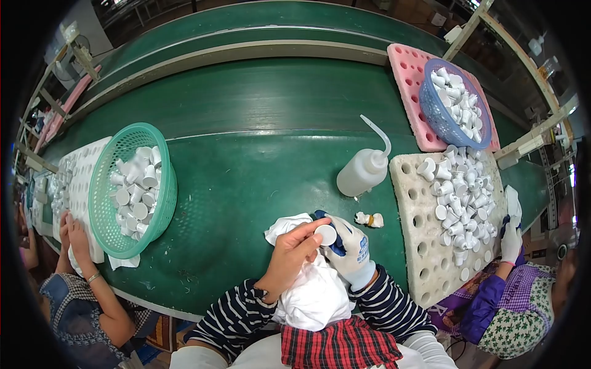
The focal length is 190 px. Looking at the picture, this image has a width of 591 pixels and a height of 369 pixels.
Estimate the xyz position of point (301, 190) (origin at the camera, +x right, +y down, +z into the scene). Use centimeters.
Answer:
(0.0, 1.2, 36.8)

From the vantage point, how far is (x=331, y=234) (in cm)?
28.3

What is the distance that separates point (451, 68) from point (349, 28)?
47.3 centimetres

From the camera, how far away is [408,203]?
34.7 centimetres

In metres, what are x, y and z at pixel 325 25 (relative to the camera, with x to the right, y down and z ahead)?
(0.098, -0.662, 0.573)

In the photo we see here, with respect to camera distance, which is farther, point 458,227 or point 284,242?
point 458,227

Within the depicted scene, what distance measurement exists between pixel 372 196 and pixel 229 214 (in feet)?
0.960

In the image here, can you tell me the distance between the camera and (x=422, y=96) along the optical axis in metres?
0.387

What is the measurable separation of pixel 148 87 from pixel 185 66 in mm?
183

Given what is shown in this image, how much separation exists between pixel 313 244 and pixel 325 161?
18.4cm

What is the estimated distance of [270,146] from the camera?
0.388 meters

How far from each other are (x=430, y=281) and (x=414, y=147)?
0.330 metres

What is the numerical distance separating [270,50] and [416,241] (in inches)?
24.16

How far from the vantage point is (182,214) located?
33.1 cm

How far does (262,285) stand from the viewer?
0.259m

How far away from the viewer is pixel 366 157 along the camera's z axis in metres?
0.273

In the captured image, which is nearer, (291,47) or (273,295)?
(273,295)

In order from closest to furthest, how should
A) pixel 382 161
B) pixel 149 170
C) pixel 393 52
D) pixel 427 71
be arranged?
pixel 382 161 < pixel 149 170 < pixel 427 71 < pixel 393 52

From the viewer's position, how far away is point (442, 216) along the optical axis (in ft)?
1.087

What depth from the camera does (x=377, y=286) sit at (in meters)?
0.271

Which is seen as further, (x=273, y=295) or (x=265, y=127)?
(x=265, y=127)

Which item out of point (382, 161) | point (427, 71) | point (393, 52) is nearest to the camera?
point (382, 161)

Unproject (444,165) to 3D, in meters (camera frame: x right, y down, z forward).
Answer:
(0.338, -0.046, 0.354)
